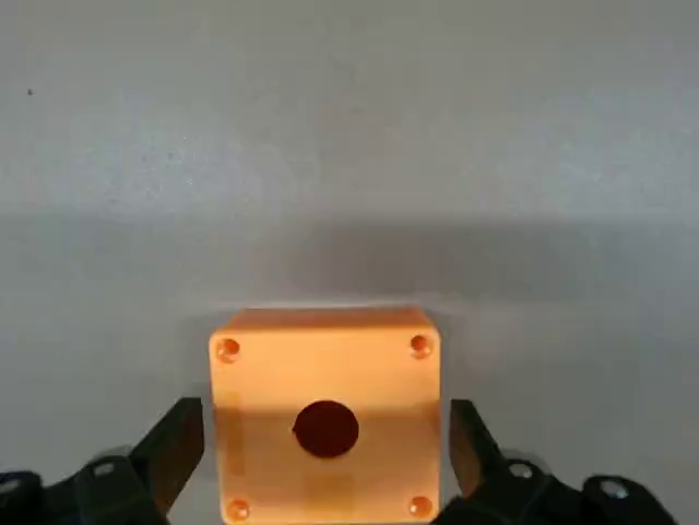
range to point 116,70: 15.7cm
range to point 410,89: 15.9cm
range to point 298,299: 16.9cm
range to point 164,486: 11.1cm
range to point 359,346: 13.7cm
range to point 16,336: 17.0cm
